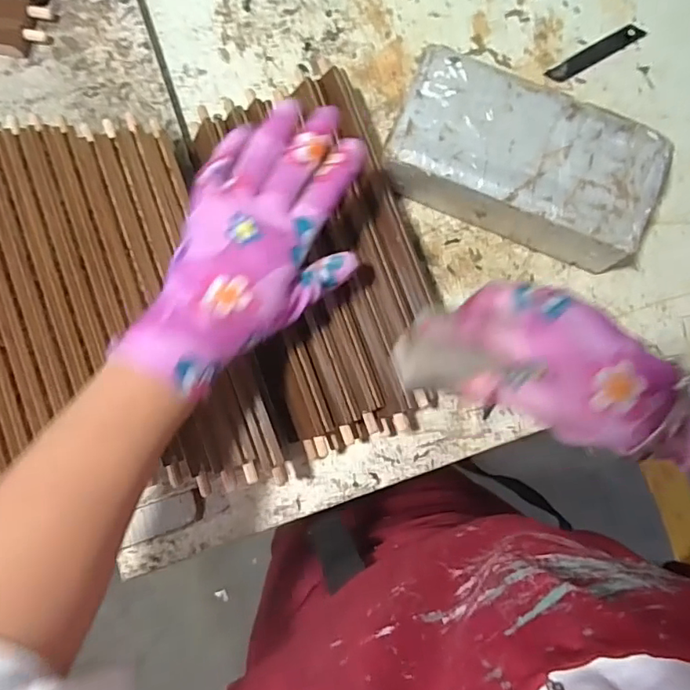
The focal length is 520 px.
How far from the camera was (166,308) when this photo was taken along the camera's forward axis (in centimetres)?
29.7

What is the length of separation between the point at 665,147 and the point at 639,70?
0.126 m

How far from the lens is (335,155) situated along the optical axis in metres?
0.339

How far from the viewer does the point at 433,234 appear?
446mm

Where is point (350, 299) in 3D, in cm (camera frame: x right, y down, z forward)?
(0.4, -3.5, 39.5)

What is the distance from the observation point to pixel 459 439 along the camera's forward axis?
42.9cm

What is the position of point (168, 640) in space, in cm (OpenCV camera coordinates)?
(-42.3, 70.7, 124.1)

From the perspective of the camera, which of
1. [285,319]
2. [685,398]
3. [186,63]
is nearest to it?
[685,398]

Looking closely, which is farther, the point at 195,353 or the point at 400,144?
the point at 400,144

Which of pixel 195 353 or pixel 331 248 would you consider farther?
pixel 331 248

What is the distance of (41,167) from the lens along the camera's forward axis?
1.240ft

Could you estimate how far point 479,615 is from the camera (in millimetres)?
204

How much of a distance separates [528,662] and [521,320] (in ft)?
0.556

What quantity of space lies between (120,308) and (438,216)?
0.878ft

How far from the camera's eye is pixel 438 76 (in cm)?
39.3

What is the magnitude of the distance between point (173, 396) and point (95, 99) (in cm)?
30.5

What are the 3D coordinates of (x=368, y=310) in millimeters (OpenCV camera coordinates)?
(18, -26, 396)

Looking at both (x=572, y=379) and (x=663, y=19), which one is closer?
(x=572, y=379)

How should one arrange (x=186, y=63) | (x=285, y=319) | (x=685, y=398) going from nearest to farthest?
(x=685, y=398), (x=285, y=319), (x=186, y=63)

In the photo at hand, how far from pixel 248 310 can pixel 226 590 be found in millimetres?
1196

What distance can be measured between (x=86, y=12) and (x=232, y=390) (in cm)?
35.2

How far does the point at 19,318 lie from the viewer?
36.7cm

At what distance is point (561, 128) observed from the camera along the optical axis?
0.390 meters
